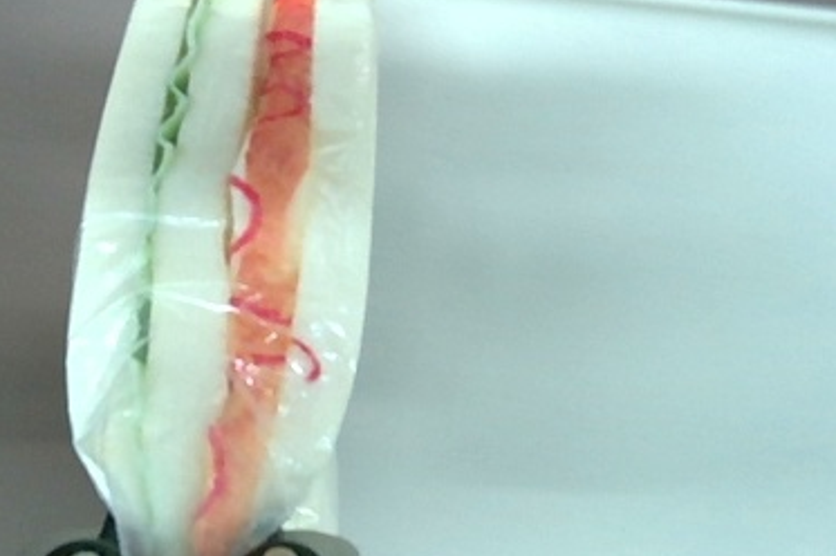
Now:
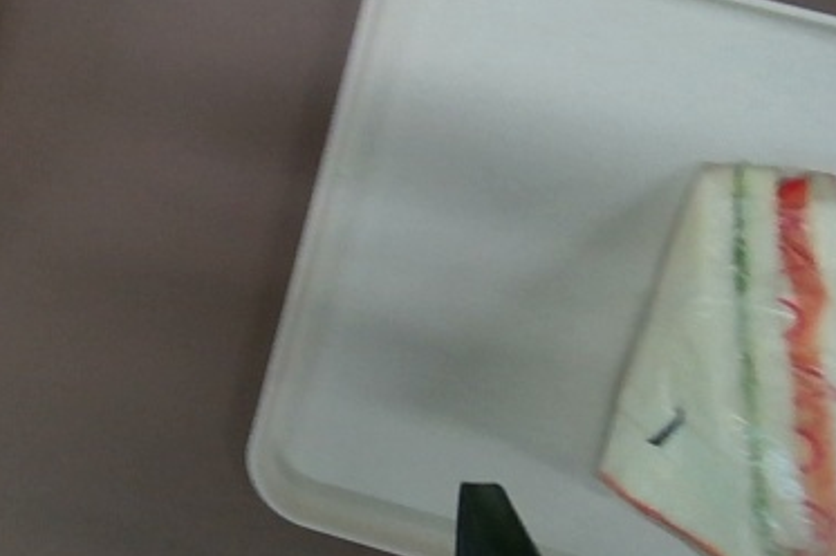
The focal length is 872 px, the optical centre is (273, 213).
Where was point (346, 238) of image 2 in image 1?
hidden
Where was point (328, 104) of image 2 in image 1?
hidden
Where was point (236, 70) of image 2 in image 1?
hidden
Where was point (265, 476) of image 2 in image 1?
out of view
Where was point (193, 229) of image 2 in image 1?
hidden
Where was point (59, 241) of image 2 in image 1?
out of view
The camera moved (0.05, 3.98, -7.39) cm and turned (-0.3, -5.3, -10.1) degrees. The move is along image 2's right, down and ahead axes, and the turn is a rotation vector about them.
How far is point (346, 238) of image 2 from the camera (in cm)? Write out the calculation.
Match in image 1: hidden, so can't triangulate
Estimated depth ≈ 36.0 cm
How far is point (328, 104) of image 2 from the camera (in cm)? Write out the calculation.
Match in image 1: hidden, so can't triangulate
Estimated depth ≈ 34.6 cm
